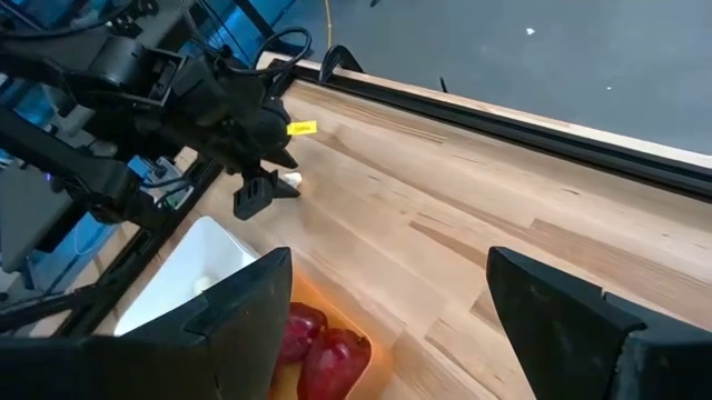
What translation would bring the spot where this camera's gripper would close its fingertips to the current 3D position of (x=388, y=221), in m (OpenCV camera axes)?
(0.018, 0.006, 0.331)

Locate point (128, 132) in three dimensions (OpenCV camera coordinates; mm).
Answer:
(-558, -162, 844)

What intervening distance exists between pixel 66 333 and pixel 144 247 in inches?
8.06

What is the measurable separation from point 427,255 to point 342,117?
286 mm

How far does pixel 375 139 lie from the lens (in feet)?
1.698

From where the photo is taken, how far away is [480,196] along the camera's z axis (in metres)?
0.397

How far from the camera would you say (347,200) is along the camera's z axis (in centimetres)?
48.8

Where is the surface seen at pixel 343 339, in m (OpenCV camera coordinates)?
(-0.020, 0.127, 0.331)

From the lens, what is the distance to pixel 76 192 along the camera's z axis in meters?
0.535

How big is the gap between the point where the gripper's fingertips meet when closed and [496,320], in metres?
0.263

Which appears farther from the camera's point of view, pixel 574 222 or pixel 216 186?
pixel 216 186

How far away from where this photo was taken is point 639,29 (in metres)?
1.358

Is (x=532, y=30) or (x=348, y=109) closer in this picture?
(x=348, y=109)

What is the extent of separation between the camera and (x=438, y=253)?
389 mm

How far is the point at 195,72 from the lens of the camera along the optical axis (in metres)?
0.342

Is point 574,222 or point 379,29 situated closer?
point 574,222

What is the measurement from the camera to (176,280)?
1.626ft

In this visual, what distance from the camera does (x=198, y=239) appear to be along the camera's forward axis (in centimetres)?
49.7

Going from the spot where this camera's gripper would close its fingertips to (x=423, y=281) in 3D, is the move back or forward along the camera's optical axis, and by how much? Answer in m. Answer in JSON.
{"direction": "forward", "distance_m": 0.273}

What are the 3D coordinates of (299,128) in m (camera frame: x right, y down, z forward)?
(-0.082, -0.092, 0.454)

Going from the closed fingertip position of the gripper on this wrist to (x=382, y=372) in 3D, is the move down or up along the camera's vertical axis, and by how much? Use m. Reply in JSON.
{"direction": "down", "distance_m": 0.139}

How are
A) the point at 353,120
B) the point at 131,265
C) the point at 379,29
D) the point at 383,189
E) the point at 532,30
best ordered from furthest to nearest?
the point at 379,29 > the point at 532,30 > the point at 131,265 > the point at 353,120 > the point at 383,189

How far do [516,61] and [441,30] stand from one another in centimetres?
52.3

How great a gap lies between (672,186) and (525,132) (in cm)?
13.8

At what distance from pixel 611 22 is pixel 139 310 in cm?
181.7

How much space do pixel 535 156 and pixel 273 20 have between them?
3038 mm

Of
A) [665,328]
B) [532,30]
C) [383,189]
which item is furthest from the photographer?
[532,30]
